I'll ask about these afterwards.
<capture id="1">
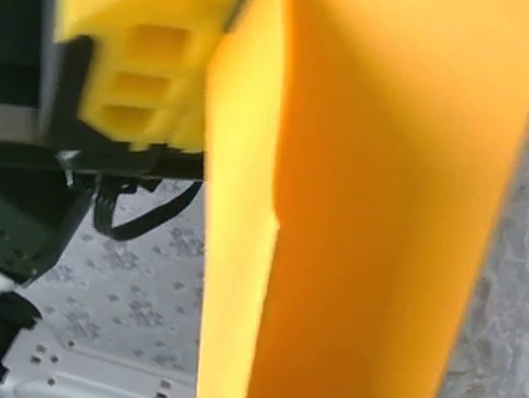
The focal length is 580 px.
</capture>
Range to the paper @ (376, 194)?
2.3 in
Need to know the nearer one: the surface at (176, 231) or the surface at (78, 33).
The surface at (78, 33)
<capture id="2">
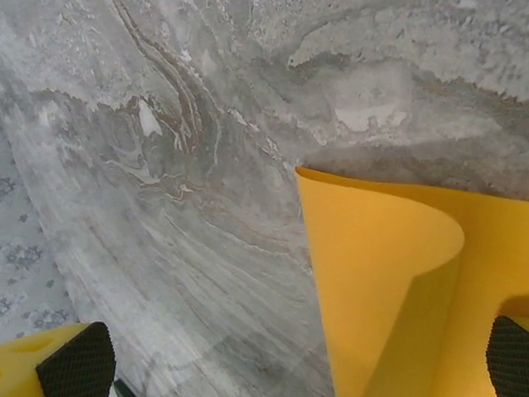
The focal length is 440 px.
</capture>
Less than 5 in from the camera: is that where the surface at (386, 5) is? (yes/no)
Yes
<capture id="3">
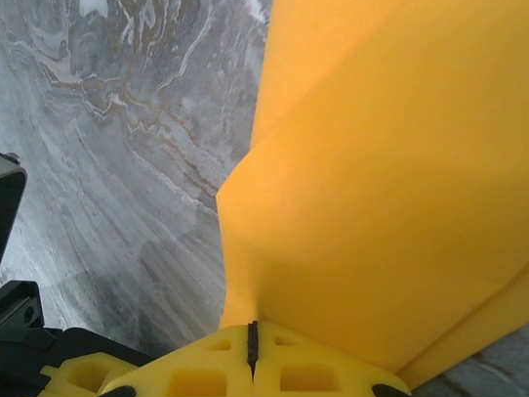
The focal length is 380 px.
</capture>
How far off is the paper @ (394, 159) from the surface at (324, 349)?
1.6 in
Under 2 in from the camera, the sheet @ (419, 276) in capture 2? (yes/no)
No
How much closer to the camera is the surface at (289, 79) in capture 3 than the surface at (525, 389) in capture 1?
13.0 in
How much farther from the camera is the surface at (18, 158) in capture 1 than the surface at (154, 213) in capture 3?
1.0 in
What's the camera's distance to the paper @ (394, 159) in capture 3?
2.5 in
